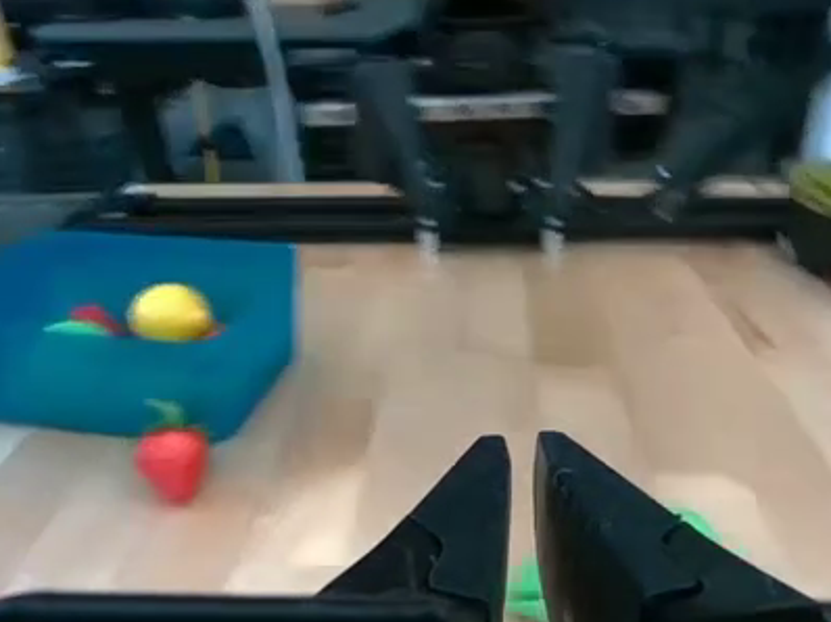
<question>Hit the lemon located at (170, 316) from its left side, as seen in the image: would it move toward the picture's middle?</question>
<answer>yes</answer>
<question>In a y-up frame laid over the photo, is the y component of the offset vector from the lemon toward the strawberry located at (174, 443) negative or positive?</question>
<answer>negative</answer>
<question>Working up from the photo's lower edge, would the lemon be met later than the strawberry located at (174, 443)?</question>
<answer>yes</answer>
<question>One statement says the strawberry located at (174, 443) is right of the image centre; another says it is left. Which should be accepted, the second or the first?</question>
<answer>the second</answer>
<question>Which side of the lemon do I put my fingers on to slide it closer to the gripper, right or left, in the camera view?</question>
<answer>left</answer>
